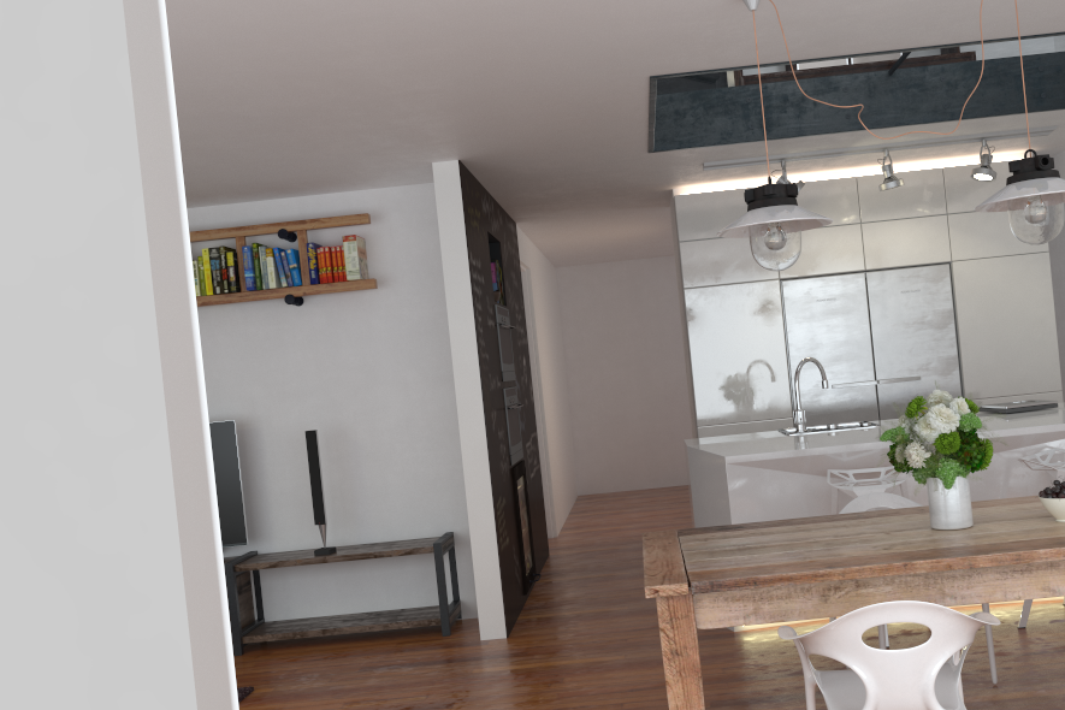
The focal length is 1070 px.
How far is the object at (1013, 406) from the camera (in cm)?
577.1
